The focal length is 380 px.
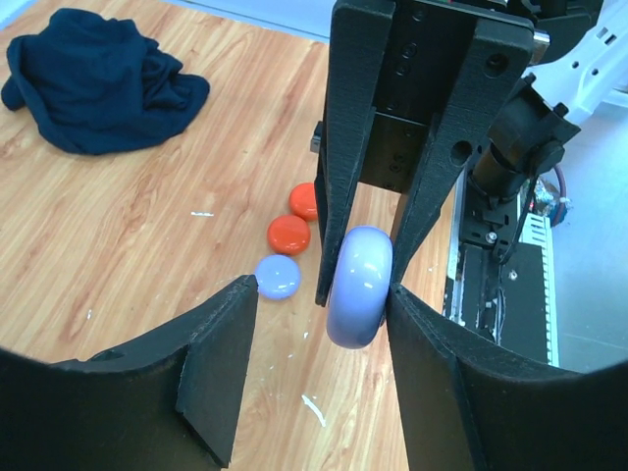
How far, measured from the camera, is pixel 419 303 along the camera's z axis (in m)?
0.12

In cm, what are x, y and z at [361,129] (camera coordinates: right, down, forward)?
(1.6, -4.4, 15.2)

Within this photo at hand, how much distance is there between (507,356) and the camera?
77mm

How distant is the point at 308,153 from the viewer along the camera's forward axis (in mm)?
514

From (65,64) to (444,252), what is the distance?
1.593ft

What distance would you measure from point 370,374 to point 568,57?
358 millimetres

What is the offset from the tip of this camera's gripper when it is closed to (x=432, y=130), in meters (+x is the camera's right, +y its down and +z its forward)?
(0.046, -0.062, 0.003)

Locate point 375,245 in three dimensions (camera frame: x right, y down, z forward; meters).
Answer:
(0.021, 0.003, 0.144)

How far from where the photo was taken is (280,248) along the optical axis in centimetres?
42.4

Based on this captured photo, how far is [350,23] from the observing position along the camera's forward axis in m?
0.13

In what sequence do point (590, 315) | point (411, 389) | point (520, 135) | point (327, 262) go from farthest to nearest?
point (590, 315), point (520, 135), point (327, 262), point (411, 389)

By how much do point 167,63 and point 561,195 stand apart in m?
0.56

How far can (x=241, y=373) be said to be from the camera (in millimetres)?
124

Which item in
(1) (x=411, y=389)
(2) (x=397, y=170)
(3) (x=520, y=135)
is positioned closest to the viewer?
(1) (x=411, y=389)

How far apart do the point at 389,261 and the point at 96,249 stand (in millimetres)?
383

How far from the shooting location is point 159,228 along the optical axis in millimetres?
436

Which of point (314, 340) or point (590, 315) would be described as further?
point (590, 315)

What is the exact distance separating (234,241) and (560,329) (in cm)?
38.0

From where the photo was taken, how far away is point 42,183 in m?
0.45

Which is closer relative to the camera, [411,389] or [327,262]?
[411,389]

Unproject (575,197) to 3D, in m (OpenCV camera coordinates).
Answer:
(0.353, -0.057, 0.524)

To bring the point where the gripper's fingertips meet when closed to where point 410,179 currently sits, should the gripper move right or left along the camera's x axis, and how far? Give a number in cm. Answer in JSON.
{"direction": "right", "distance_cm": 4.3}

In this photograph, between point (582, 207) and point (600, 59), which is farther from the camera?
point (582, 207)

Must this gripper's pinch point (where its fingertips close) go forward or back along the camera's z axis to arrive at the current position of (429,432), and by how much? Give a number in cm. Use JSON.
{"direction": "back", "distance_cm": 6.8}

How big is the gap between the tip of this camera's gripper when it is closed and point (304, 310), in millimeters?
264

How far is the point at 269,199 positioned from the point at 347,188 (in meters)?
0.32

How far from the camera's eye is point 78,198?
444 mm
